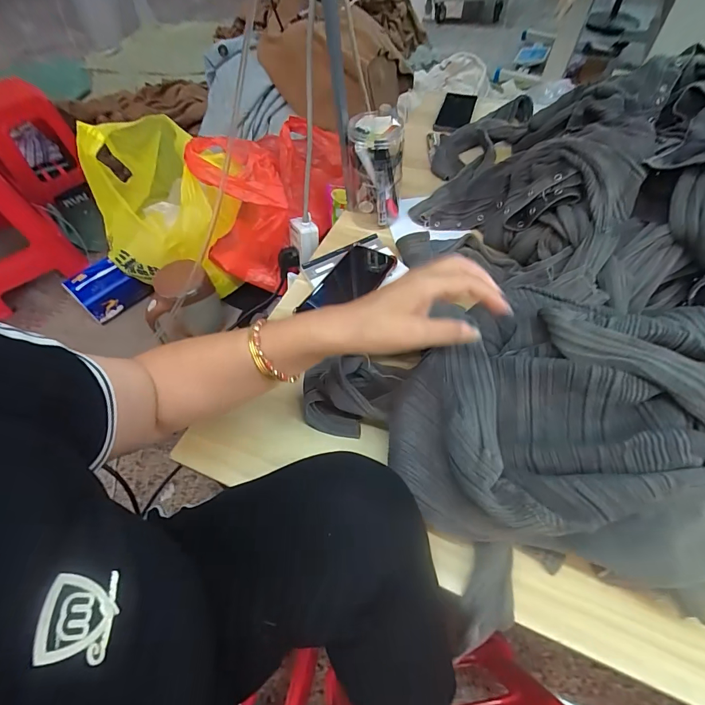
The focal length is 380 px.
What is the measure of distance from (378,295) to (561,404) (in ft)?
0.67

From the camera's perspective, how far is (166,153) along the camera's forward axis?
74.8 centimetres

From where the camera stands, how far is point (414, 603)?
1.187 feet

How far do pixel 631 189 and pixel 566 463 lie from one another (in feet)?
1.12

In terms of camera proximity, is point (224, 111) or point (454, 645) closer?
point (454, 645)

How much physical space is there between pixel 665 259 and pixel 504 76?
7.807ft

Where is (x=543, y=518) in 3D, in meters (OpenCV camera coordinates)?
(0.155, 0.135, 0.312)

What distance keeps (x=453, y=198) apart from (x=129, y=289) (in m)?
0.64

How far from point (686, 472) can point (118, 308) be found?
34.90 inches

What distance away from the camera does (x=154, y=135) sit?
72.5 centimetres

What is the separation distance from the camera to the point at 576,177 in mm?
484

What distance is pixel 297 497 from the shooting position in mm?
400

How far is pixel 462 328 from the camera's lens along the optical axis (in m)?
0.32

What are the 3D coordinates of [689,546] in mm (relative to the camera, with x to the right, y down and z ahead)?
(281, 162, 321)

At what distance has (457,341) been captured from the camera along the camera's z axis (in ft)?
1.06

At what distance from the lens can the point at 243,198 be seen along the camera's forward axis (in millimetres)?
614

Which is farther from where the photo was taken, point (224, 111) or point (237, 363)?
point (224, 111)

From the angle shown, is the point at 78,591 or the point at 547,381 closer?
the point at 78,591

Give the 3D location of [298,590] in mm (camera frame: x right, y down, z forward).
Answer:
(-53, 234, 378)

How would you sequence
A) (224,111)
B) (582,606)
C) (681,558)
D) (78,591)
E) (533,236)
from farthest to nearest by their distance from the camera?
(224,111) > (533,236) > (582,606) > (681,558) > (78,591)

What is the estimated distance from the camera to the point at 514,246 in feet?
1.81

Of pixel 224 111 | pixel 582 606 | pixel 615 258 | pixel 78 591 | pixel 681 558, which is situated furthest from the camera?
pixel 224 111

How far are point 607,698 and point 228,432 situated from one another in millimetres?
1025
